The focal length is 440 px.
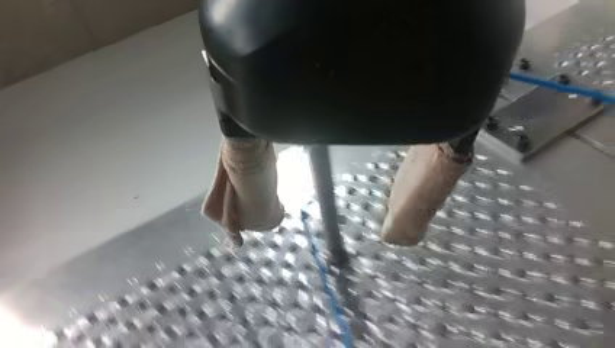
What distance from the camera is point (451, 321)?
0.245 meters

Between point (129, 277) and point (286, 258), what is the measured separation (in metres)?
0.107

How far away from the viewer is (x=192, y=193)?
348mm

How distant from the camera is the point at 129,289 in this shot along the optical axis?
290mm

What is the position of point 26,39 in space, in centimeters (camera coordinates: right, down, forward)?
(-33.6, -17.4, 51.7)

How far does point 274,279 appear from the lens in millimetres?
281

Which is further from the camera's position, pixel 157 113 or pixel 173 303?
pixel 157 113

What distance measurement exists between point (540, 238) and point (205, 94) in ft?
1.081

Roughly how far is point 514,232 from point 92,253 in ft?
0.945

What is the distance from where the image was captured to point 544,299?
24.6 centimetres

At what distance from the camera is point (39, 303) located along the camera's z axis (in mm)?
292

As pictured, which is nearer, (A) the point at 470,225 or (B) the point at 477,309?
(B) the point at 477,309

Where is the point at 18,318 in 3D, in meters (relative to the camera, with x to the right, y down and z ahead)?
(-0.191, 0.085, 0.286)

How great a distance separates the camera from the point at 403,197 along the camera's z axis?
14.8 centimetres

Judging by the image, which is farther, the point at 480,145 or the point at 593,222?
the point at 480,145

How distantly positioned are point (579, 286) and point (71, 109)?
48.0cm

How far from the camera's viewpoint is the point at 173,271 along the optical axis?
0.295 meters
